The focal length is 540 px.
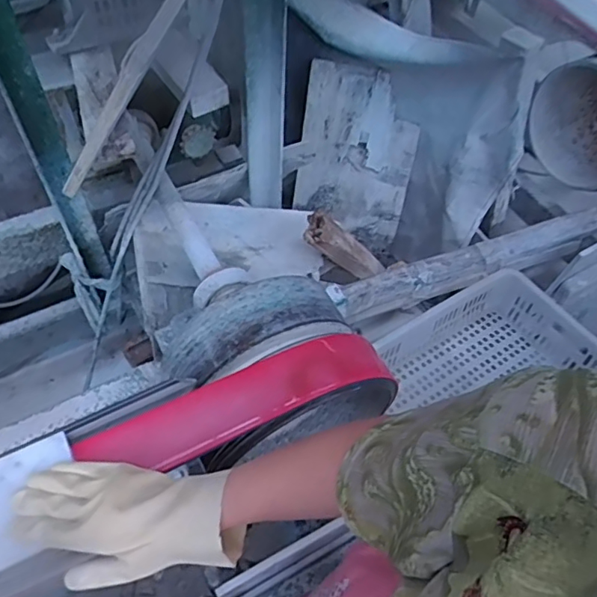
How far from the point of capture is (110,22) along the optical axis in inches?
36.27

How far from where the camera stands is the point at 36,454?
1.785 feet

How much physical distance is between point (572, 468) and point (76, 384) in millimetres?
1471

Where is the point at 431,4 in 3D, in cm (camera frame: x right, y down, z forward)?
(32.9, -73.0, 135.1)

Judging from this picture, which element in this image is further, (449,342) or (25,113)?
(449,342)

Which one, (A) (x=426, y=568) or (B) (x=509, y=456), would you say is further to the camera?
(A) (x=426, y=568)

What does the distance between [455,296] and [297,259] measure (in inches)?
16.95

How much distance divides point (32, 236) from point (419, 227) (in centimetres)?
99.3

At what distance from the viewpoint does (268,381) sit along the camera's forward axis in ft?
2.02

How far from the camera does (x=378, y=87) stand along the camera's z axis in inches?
52.16

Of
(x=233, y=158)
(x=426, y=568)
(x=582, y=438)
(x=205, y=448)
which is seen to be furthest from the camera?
(x=233, y=158)

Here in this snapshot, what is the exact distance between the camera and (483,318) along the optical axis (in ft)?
4.51

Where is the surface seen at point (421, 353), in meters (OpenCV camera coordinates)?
(0.295, 0.132, 1.307)

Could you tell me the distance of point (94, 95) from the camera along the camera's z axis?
881 millimetres

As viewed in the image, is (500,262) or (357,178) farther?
(357,178)

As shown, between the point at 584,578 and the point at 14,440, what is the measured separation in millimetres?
857

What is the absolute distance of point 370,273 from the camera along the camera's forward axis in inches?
49.34

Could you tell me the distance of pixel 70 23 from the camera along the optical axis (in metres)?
0.92

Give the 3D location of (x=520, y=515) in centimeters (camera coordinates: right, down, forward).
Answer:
(8.8, 8.7, 21.7)

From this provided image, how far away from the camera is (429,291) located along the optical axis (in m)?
1.32

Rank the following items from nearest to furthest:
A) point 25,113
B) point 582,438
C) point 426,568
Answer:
point 582,438 < point 426,568 < point 25,113

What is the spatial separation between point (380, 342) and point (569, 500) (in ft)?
3.44

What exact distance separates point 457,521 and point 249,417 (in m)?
0.40
